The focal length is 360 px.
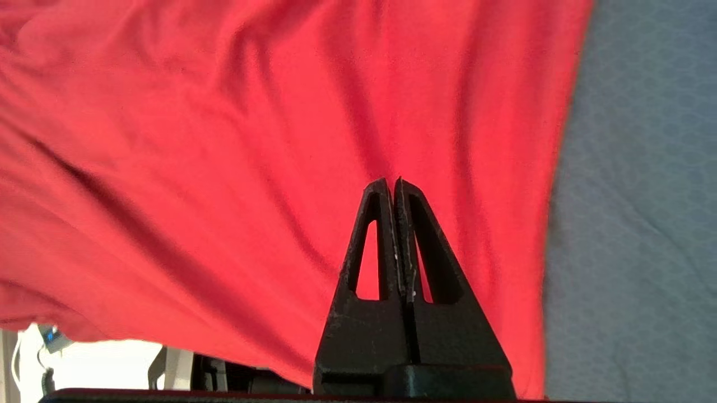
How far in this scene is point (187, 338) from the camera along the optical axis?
0.283m

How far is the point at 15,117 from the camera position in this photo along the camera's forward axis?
28.1cm

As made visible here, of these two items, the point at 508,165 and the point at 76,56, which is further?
the point at 76,56

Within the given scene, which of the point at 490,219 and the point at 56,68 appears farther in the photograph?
the point at 56,68

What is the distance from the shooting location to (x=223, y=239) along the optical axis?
243 millimetres

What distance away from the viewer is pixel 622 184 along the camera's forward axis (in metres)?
0.181

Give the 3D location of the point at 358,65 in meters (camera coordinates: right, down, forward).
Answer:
(-0.001, -0.076, 0.197)

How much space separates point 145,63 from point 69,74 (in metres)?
0.077

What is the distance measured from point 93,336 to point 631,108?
455 millimetres

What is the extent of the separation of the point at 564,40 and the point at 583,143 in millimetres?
52

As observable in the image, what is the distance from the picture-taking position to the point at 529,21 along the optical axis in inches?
6.85

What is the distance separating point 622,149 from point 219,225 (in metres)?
0.239

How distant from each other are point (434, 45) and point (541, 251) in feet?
0.401

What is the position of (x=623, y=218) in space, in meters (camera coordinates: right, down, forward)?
(0.135, 0.008, 0.183)

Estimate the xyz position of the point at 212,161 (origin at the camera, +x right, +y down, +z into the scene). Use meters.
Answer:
(-0.098, -0.028, 0.236)

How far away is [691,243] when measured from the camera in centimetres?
17.7

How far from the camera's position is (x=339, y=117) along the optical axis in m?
0.202

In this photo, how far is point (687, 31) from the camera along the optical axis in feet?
0.536

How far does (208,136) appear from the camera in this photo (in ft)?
0.765

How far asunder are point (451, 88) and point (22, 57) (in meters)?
0.316
